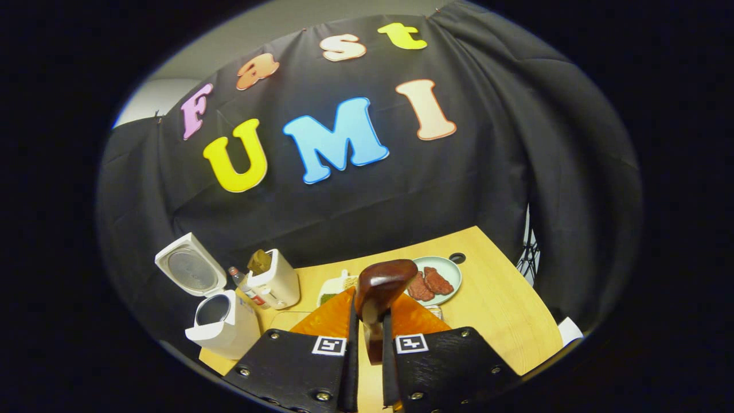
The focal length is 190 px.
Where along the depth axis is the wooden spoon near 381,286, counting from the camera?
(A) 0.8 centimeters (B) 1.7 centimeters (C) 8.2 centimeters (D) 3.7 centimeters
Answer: C
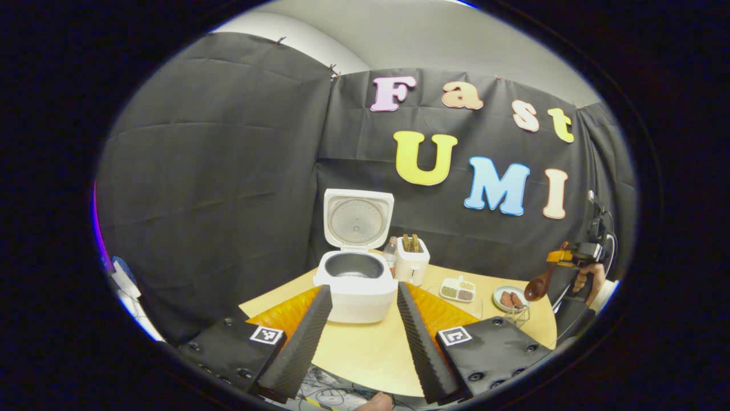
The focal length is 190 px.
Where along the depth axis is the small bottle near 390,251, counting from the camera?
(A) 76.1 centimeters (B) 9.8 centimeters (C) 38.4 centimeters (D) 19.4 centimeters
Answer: A
